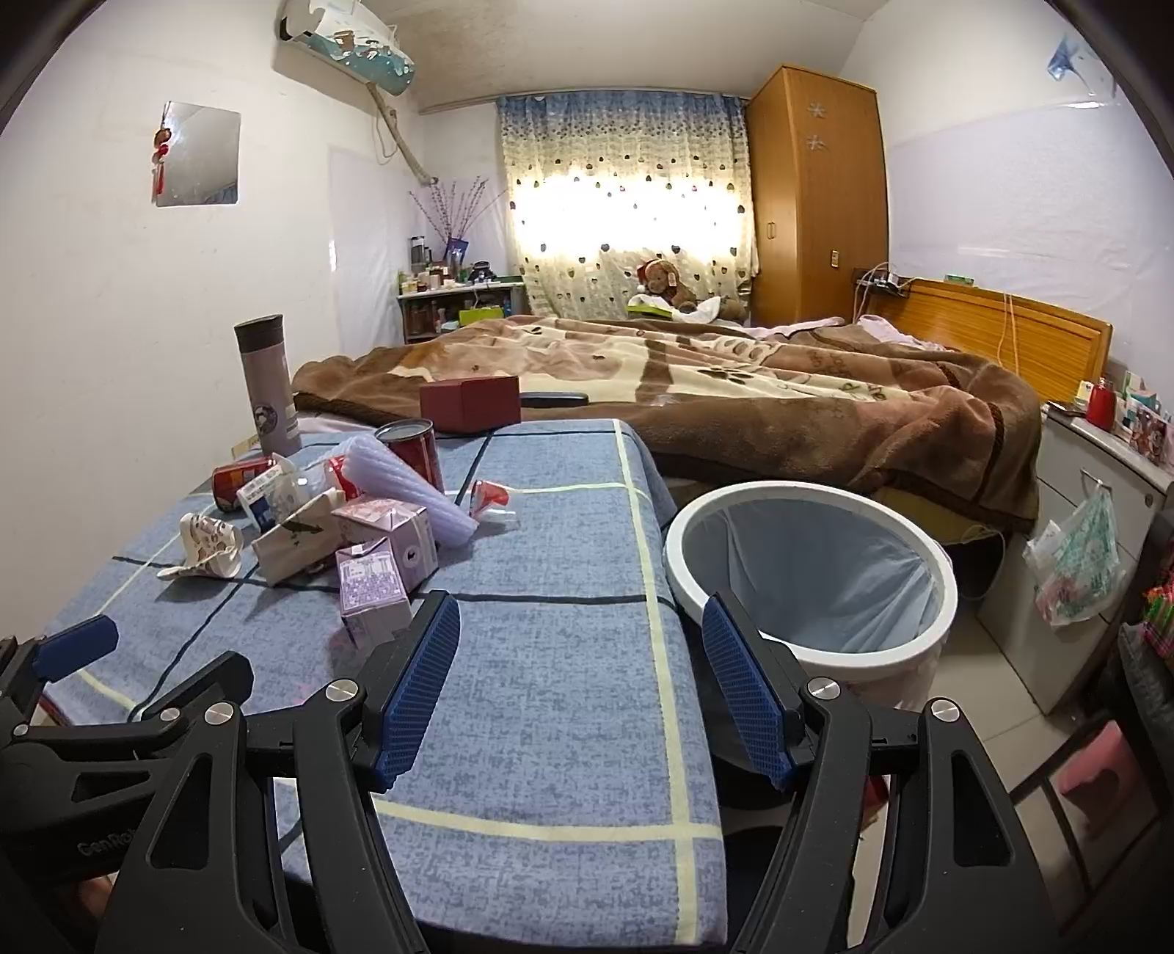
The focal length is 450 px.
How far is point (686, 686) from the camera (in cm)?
21.6
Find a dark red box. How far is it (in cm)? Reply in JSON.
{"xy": [467, 405], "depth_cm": 53.5}
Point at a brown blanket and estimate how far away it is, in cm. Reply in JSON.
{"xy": [841, 409], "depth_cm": 74.3}
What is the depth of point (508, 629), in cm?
25.8
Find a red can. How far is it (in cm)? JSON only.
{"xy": [409, 439], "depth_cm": 33.3}
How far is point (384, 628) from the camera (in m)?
0.207
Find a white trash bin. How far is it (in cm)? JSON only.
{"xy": [833, 574], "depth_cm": 38.1}
